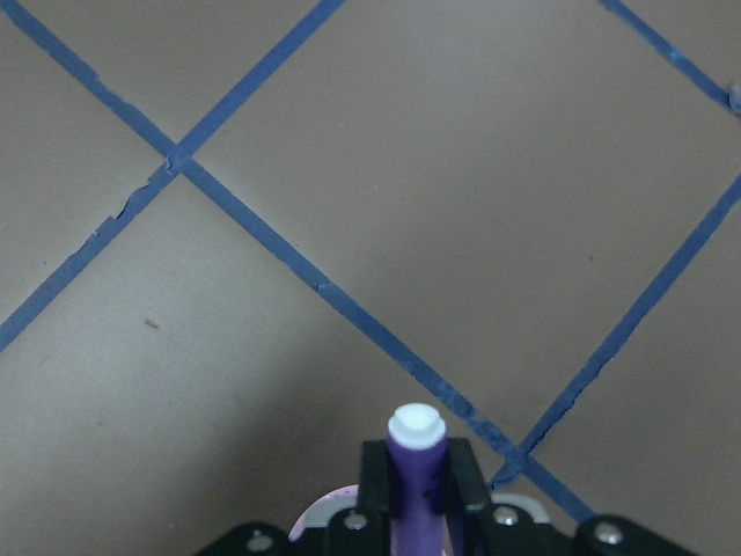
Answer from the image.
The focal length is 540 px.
The up/down move of the end effector in its own frame that lines it up with the purple pen seen at x=418, y=445 is 1.2 cm up.
Seen from the camera, the purple pen seen at x=418, y=445 lies at a depth of 15.0 cm.
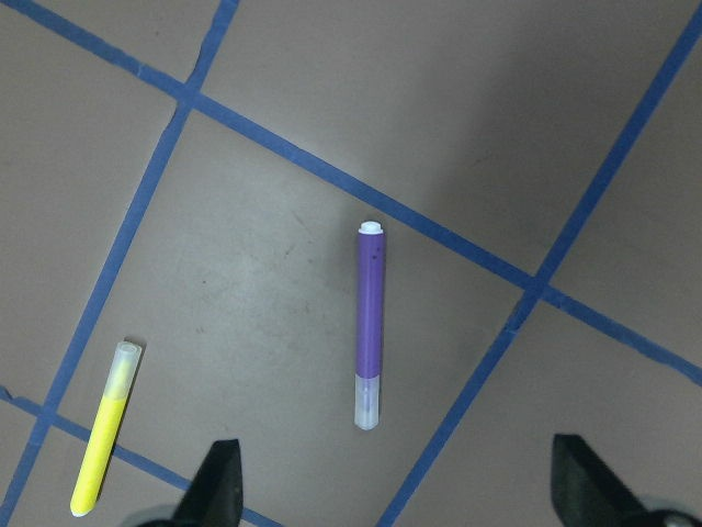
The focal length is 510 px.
The up/down move of the end effector in its own frame that lines it up with the purple pen seen at x=371, y=236 is 5.8 cm up.
Seen from the camera, the purple pen seen at x=371, y=236 lies at a depth of 30.3 cm.
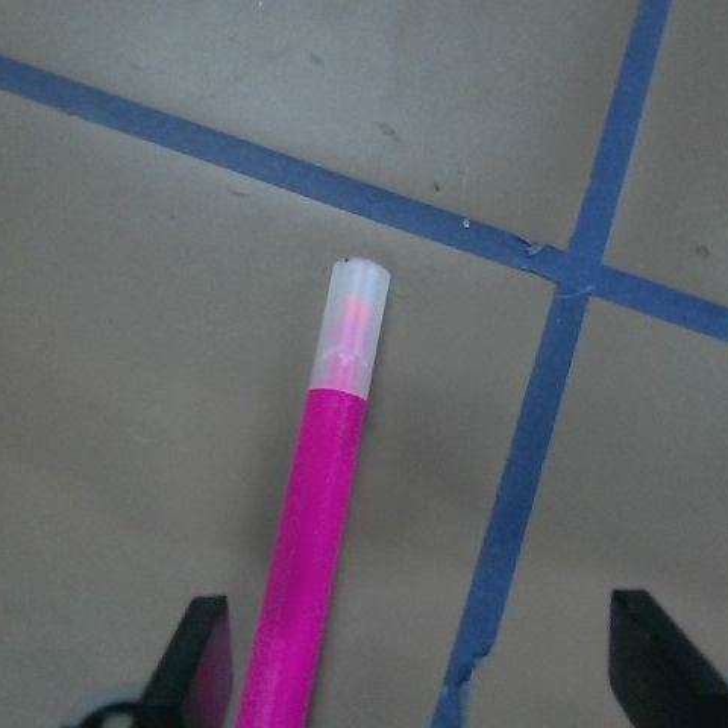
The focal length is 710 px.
The up/down move of the end effector in its own frame that lines it up with the pink pen seen at x=281, y=671 is 1.4 cm down.
Seen from the camera, the pink pen seen at x=281, y=671 lies at a depth of 16.3 cm.
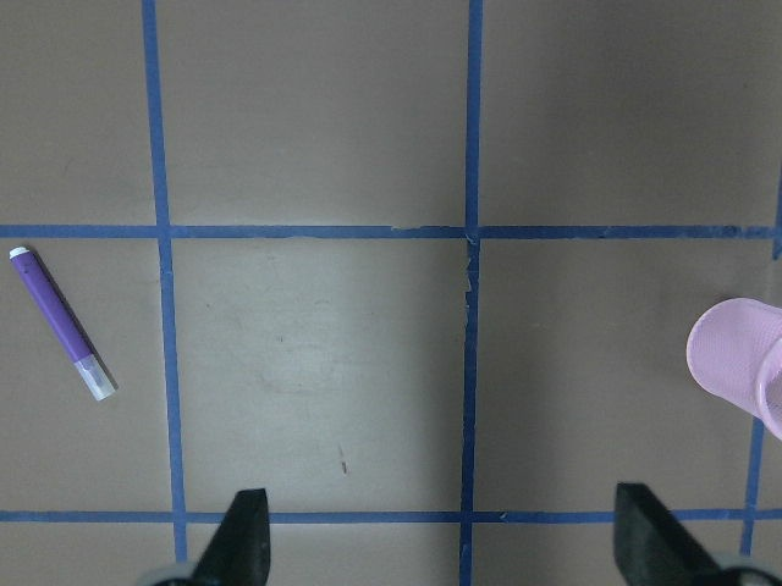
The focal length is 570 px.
The up/down move of the end effector in its own frame that lines it up with the purple pen seen at x=22, y=259 is 5.4 cm up.
Seen from the camera, the purple pen seen at x=22, y=259 lies at a depth of 43.2 cm.
